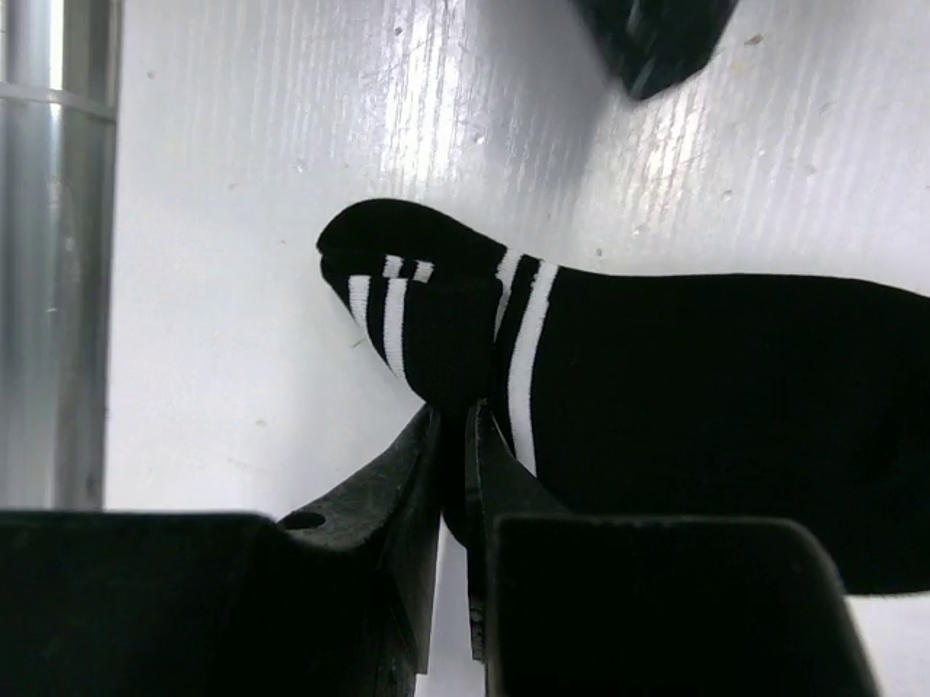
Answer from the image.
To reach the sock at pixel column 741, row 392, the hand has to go right.
